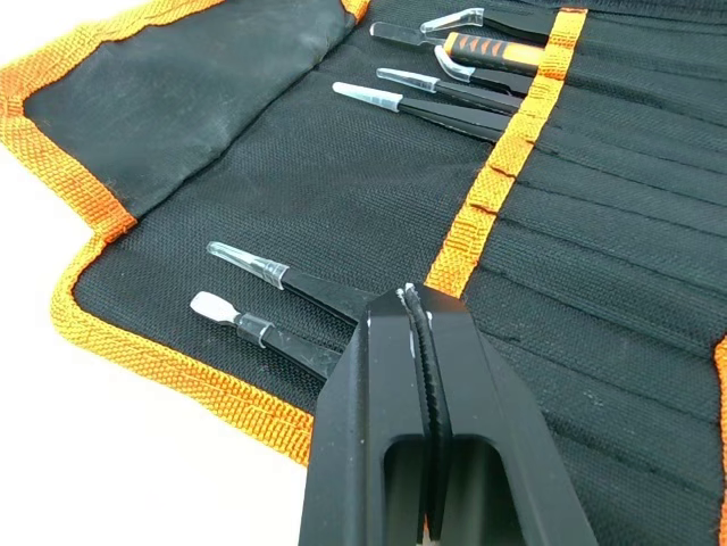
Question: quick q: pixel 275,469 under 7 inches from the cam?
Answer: yes

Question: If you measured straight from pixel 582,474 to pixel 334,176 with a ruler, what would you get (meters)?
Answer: approx. 0.100 meters

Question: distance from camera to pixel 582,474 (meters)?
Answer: approx. 0.087 meters

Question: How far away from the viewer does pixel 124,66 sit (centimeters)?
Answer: approx. 15.3 centimeters

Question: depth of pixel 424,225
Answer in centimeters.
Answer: approx. 12.5 centimeters

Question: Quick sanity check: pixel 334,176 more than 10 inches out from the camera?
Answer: no

